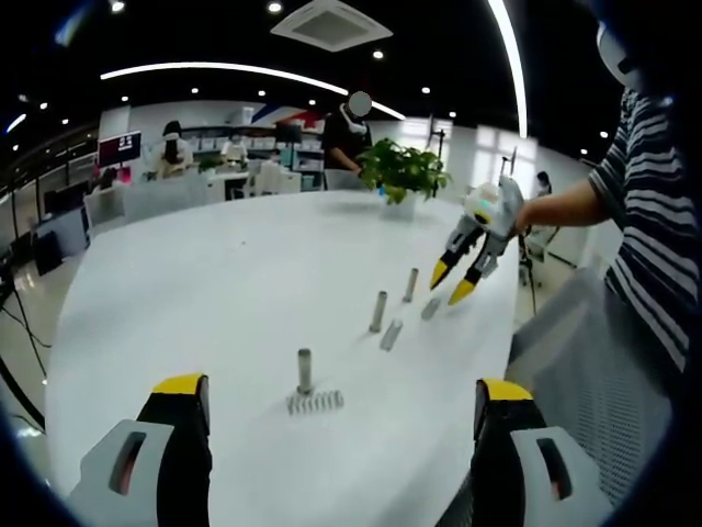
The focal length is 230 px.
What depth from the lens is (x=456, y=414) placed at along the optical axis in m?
0.189

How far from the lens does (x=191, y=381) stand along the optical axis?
0.081 meters

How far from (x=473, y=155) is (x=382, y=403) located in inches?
201.28

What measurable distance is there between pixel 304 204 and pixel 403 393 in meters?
0.914

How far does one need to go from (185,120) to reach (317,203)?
457.4 centimetres

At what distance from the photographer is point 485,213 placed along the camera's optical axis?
0.837ft

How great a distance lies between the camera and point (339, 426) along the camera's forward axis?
17.7 cm

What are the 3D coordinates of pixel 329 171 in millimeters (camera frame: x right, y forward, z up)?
(-130, 1526, 702)

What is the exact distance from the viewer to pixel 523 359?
0.274 meters

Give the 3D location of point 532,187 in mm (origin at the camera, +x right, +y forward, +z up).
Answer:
(3501, 3174, 1611)

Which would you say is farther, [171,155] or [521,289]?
[521,289]

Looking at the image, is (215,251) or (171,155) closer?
(215,251)

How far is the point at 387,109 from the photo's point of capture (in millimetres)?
4390

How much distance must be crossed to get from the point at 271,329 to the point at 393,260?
0.326m

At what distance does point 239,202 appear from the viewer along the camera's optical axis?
986 mm

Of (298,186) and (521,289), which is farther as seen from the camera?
(298,186)

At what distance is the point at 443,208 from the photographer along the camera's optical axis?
1.387 metres

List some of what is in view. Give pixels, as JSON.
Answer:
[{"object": "striped sleeve", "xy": [613, 180]}]
